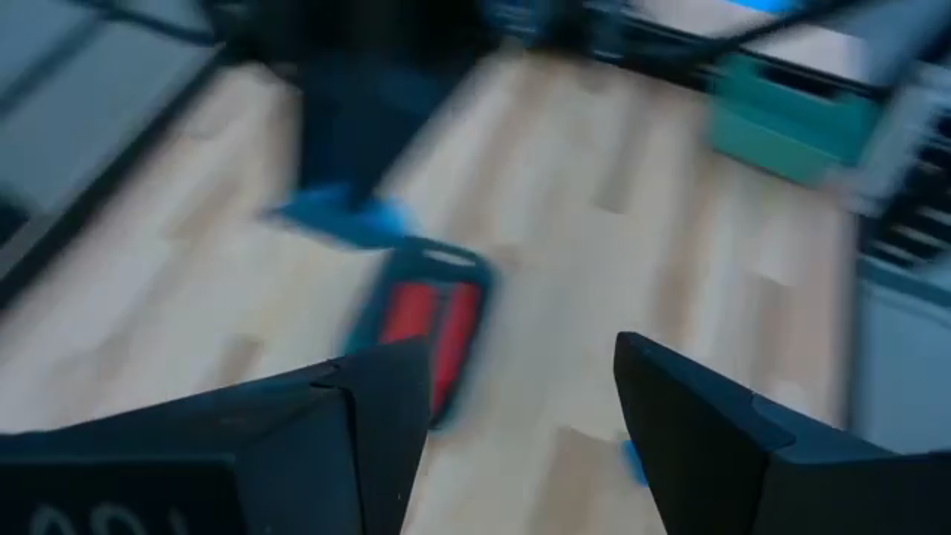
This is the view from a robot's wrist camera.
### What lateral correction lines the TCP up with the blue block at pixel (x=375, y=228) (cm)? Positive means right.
-4.5

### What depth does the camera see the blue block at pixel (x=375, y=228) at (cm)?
15.8

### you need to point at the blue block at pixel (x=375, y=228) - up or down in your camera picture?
up

